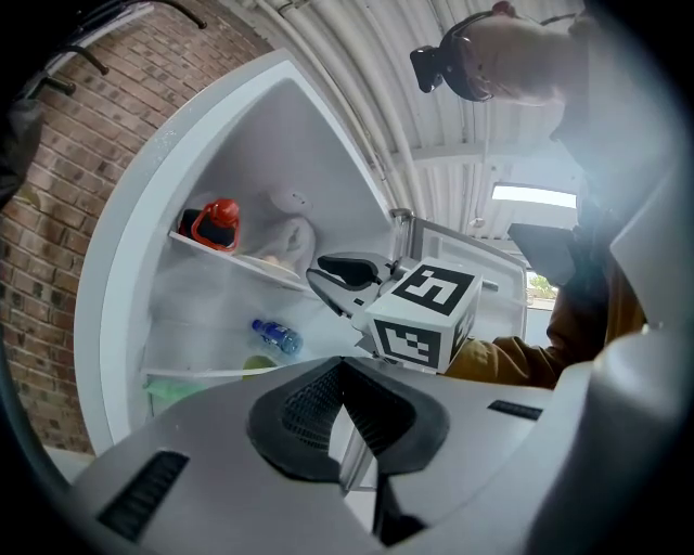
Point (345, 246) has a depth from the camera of 20 inches.
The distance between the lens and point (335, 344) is 17 inches.
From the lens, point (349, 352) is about 16 inches away.
